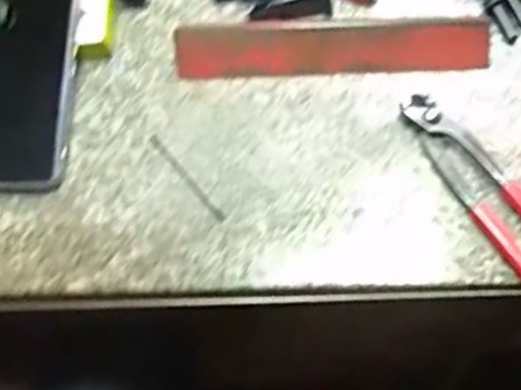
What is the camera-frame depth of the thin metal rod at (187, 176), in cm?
45.2
